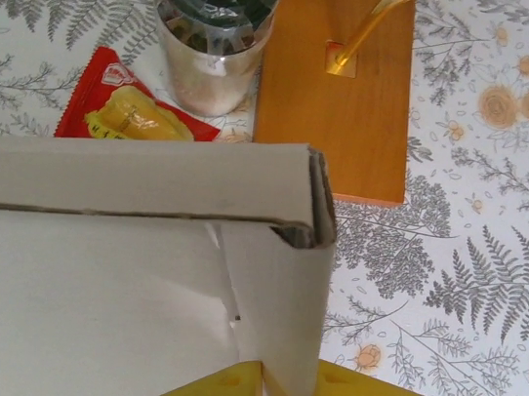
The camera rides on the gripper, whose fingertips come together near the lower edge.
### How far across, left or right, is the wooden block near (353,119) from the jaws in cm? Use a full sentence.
Relative to the jaws, the side-to-side position of the wooden block near (353,119) is 5.9 centimeters right.

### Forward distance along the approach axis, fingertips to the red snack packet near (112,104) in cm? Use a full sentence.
Looking down the gripper's axis, the fingertips are behind the red snack packet near (112,104) by 18.0 centimeters.

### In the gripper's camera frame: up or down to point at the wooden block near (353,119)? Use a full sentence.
In the wrist camera image, pointing straight at the wooden block near (353,119) requires the gripper to move up.

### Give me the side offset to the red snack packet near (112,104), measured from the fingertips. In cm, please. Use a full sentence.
The horizontal offset in the image from the tool tip to the red snack packet near (112,104) is 10.3 centimeters left.

